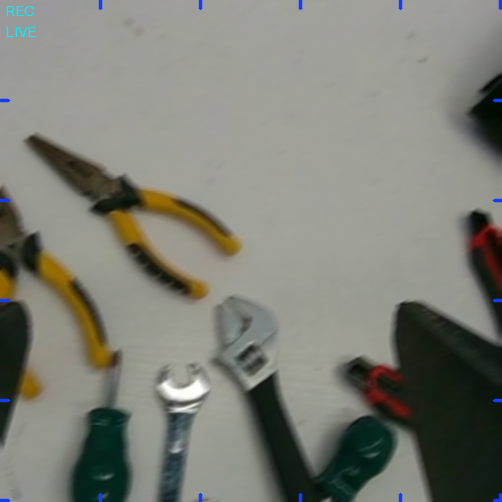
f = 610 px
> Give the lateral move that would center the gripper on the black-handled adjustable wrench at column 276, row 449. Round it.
3cm to the right.
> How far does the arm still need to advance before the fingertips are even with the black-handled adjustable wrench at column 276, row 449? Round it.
6cm.
